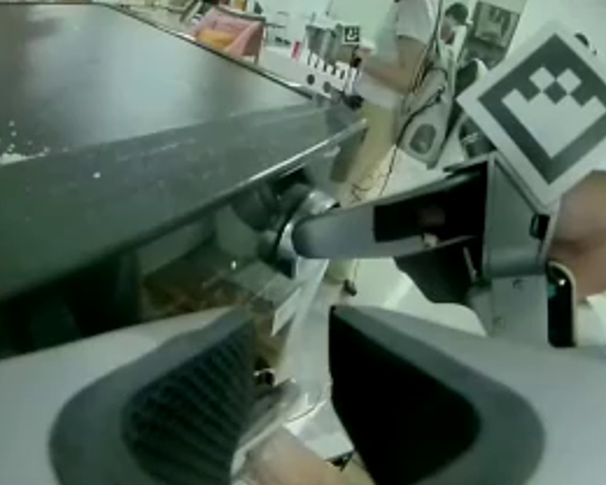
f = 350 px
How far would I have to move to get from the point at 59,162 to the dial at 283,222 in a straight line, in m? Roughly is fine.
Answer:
0.13
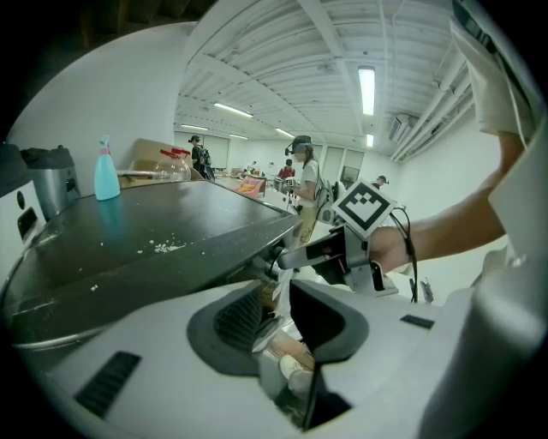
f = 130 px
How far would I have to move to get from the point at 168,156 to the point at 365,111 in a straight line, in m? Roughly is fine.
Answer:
2.85
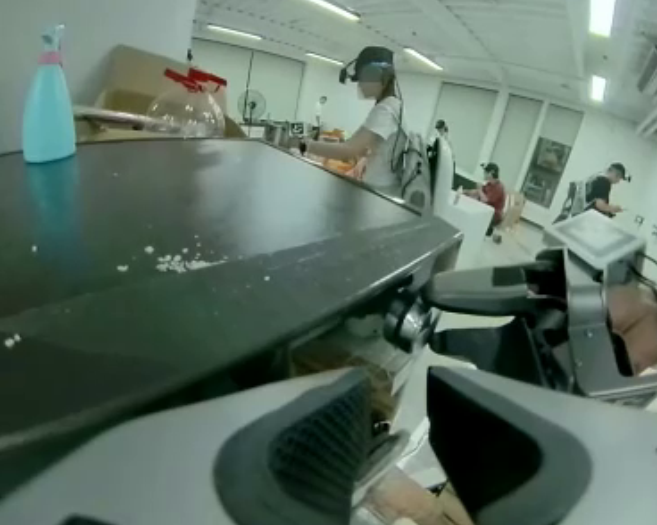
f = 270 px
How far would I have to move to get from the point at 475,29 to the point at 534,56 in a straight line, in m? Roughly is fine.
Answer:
1.00
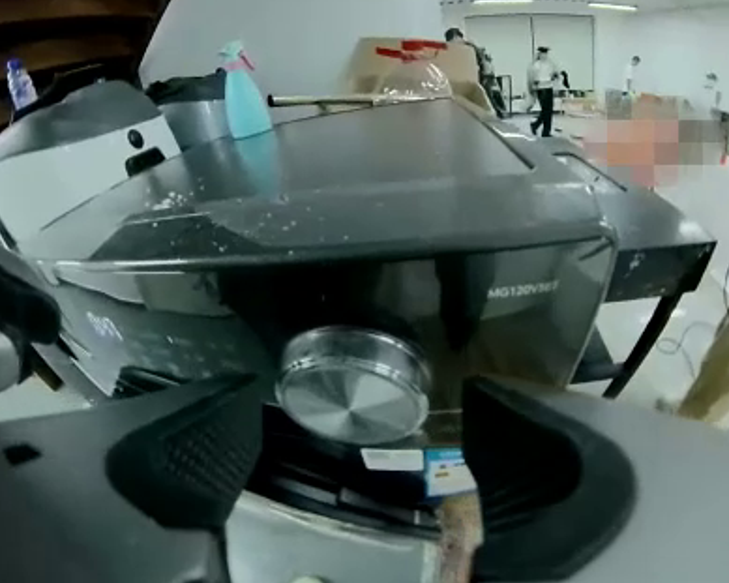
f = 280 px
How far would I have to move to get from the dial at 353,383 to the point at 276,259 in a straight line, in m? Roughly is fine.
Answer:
0.05
